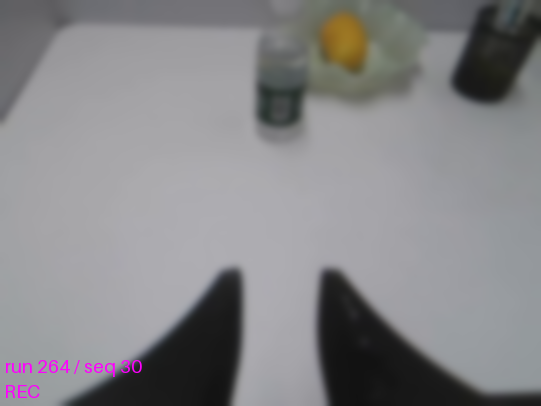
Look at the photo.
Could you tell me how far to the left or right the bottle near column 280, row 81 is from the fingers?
right by 0.6 cm
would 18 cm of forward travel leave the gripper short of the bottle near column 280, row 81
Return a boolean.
true
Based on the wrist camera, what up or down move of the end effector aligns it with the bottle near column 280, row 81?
up by 1.8 cm
